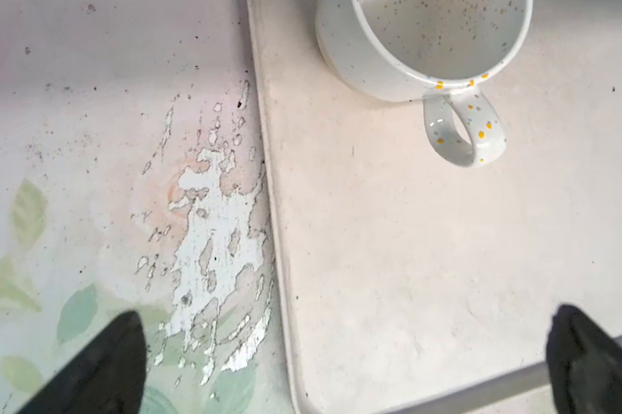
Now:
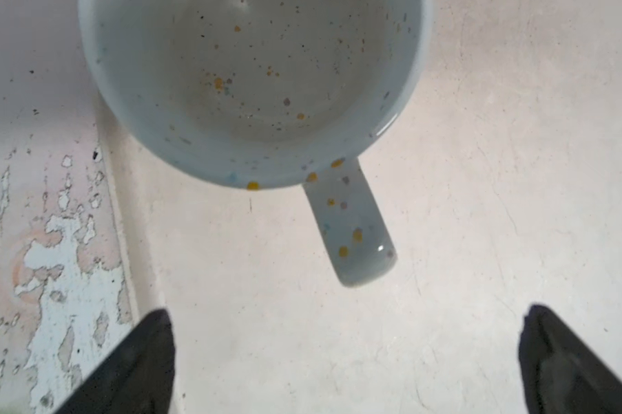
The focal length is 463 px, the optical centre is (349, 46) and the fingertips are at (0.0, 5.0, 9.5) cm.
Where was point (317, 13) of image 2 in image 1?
[409, 16]
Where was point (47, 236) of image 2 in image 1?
[198, 164]
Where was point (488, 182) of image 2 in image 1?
[515, 148]
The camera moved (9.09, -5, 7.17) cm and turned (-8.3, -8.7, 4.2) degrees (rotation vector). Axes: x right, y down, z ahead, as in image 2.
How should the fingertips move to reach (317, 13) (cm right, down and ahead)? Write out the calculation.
Same point in image 1: (409, 16)
Lens distortion: small
With the camera's turn undone = (409, 16) rotated by (8.3, 8.7, -4.2) degrees = (480, -62)
Shift in x = 480 - 317 = 163 px
Pixels from centre = 480 - 349 = 131 px
Depth = (focal length * move right - pixels from centre * move ahead) / shift = (463 * 9.09 - 131 * 7.17) / 163 = (4208.67 - 939.27) / 163 = 3269.4 / 163 = 20.1 cm
Right of the camera = (x - centre x) * depth / focal length = (317 - 349) * 20.1 / 463 = -1.4 cm
Down from the camera = (y - centre y) * depth / focal length = (13 - 46) * 20.1 / 463 = -1.4 cm
From the fingertips = (right, down, depth) - fingertips = (-1.4, -1.4, 20.1) - (0.0, 5.0, 9.5) = (-1.4, -6.4, 10.6) cm
Between the fingers? no
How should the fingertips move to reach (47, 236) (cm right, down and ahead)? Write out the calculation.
Same point in image 1: (198, 164)
Lens distortion: small
With the camera's turn undone = (198, 164) rotated by (8.3, 8.7, -4.2) degrees = (282, 99)
Shift in x = 282 - 47 = 235 px
Pixels from centre = 282 - 349 = -67 px
Depth = (focal length * move right - pixels from centre * move ahead) / shift = (463 * 9.09 - (-67) * 7.17) / 235 = (4208.67 - (-480.39)) / 235 = 4689.06 / 235 = 20.0 cm
Right of the camera: about -13.0 cm
Down from the camera: about 7.6 cm
From the fingertips = (right, down, depth) - fingertips = (-13.0, 7.6, 20.0) - (0.0, 5.0, 9.5) = (-13.0, 2.6, 10.5) cm
Between the fingers? no
